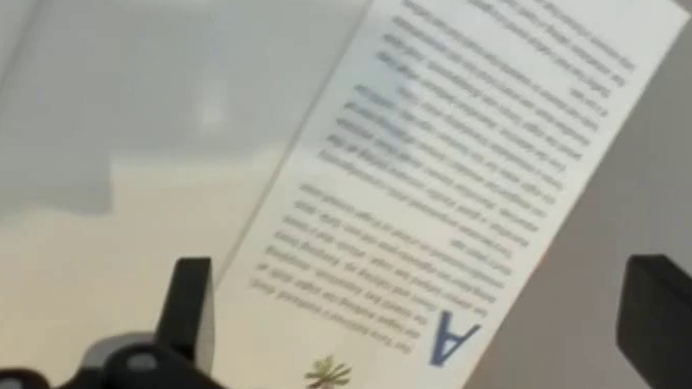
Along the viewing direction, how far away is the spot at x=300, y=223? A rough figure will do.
0.22 metres
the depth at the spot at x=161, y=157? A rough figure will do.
0.20 metres
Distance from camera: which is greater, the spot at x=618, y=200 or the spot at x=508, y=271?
the spot at x=618, y=200
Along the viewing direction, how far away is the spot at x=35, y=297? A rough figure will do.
0.20 metres
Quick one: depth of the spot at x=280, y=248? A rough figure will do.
0.22 metres
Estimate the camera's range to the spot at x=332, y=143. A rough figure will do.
0.22 metres
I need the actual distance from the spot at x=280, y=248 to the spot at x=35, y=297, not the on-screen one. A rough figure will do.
0.07 metres
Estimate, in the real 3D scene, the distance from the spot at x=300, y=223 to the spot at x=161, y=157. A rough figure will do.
0.04 metres
